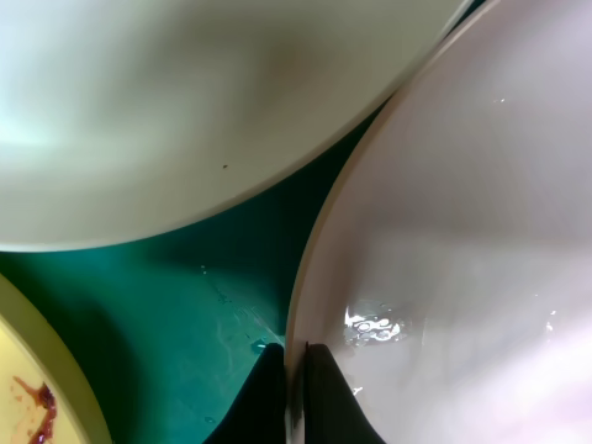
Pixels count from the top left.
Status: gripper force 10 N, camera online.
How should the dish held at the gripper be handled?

Keep a firm, gentle grip on its rim and move it slowly, since its surface looks wet and could slip.

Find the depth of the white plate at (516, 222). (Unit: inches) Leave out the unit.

3.7

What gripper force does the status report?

10 N

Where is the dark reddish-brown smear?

It is on the pale yellow dish in the lower left corner.

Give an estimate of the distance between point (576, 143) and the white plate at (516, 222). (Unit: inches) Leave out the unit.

0.8

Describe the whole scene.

A close-up view shows parts of three round-edged dishes on a wet, dark green surface. Two are whitish and one is pale yellow with a reddish-brown smear. Black gripper fingers at the bottom are at the rim of the dish on the right.

